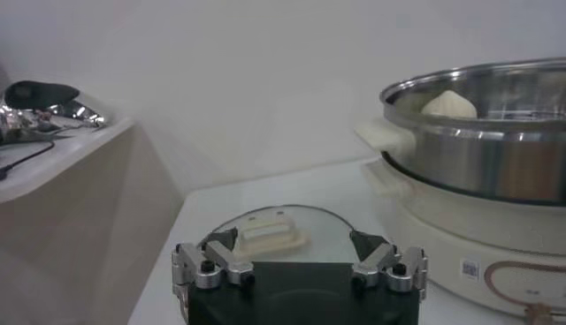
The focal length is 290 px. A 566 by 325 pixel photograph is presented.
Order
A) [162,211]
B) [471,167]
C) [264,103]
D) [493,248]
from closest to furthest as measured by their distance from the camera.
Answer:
[471,167] < [493,248] < [264,103] < [162,211]

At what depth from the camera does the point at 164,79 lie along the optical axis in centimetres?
62.1

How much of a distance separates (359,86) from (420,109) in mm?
227

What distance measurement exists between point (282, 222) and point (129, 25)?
496mm

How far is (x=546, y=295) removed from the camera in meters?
0.274

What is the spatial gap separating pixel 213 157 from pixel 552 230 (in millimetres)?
606

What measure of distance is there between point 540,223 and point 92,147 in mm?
613

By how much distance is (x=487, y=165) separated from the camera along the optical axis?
250 mm

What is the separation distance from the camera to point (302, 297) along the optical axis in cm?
13.6

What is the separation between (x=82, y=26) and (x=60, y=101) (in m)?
0.157

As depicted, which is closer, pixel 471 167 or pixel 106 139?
pixel 471 167

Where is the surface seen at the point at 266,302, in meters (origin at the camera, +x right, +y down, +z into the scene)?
(-0.008, 0.063, 0.132)

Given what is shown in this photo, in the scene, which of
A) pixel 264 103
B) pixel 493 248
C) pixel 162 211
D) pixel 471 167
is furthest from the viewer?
pixel 162 211

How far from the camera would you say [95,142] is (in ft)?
1.675

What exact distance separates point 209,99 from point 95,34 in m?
0.252

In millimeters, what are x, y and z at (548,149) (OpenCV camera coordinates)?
(205, -11, 223)

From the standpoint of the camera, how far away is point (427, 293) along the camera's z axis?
1.150 ft

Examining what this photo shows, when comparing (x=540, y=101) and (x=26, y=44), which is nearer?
(x=540, y=101)

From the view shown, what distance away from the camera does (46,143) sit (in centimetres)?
51.9

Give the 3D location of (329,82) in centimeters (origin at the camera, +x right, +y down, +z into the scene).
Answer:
(9.9, -17.8, 63.8)

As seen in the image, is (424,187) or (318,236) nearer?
(424,187)

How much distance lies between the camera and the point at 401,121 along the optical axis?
313mm

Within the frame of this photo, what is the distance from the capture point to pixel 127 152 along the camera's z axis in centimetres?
68.1
